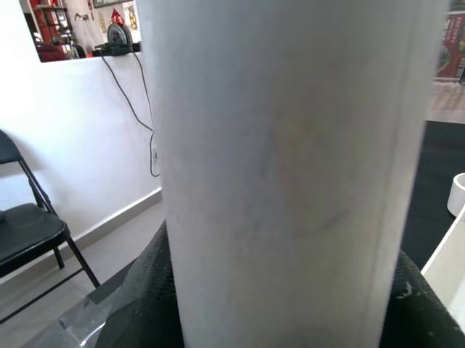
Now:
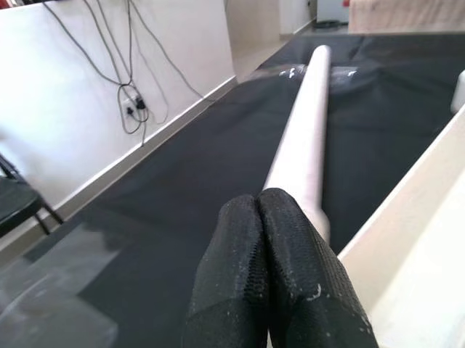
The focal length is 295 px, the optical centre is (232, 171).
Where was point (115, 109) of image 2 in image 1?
[145, 153]
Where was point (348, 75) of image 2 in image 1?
hidden
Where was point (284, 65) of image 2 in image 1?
hidden
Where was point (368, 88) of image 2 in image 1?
hidden
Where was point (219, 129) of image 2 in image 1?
hidden
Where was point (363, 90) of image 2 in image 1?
hidden
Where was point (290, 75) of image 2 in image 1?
hidden
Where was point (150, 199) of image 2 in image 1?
hidden
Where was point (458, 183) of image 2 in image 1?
out of view
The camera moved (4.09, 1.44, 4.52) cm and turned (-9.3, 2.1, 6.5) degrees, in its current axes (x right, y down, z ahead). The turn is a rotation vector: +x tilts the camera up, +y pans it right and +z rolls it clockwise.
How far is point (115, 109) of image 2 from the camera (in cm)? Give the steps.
Match in image 1: (145, 153)
Lens distortion: small
Without the rotation = (145, 153) rotated by (9.3, -2.1, -6.5) degrees = (127, 115)
Parallax in x = 127 - 115 = 12 px
Pixels from centre = 127 - 232 = -105 px
Depth = (focal length * move right - pixels from centre * move ahead) / parallax = (295 * 4.09 - (-105) * 4.52) / 12 = (1206.55 - (-474.6)) / 12 = 1681.15 / 12 = 140.1 cm
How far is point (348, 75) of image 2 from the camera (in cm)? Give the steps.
Match in image 1: hidden, so can't triangulate
Estimated depth ~ 39.2 cm
